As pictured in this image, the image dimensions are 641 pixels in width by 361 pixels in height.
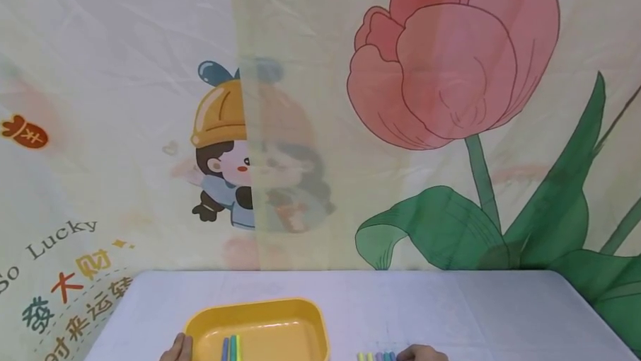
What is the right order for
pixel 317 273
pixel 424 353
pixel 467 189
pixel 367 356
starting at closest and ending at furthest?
1. pixel 424 353
2. pixel 367 356
3. pixel 467 189
4. pixel 317 273

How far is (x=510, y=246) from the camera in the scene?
734 mm

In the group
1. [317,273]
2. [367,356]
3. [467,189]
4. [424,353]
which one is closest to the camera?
[424,353]

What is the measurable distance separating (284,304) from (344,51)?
1.577 ft

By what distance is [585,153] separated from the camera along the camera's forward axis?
613mm

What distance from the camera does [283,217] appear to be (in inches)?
26.03

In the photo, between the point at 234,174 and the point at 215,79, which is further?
the point at 234,174

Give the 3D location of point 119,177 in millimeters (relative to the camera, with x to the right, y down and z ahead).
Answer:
(-367, -5, 603)

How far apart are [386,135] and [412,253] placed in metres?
0.343

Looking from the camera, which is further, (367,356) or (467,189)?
(467,189)

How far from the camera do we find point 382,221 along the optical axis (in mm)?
684

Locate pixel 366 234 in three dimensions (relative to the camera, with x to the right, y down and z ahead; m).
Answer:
(0.097, 0.129, 0.704)

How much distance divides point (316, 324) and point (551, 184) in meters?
0.527

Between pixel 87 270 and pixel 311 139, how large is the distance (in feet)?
1.855

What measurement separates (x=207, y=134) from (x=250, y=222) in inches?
8.54

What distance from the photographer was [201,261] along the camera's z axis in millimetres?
755

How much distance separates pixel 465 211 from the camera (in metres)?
0.673

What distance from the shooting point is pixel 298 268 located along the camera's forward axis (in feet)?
2.540

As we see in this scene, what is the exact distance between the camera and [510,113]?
537mm

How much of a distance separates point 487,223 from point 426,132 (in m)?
0.276

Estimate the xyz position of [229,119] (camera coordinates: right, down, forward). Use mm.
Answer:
(-149, -111, 555)

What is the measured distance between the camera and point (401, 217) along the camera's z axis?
683 millimetres
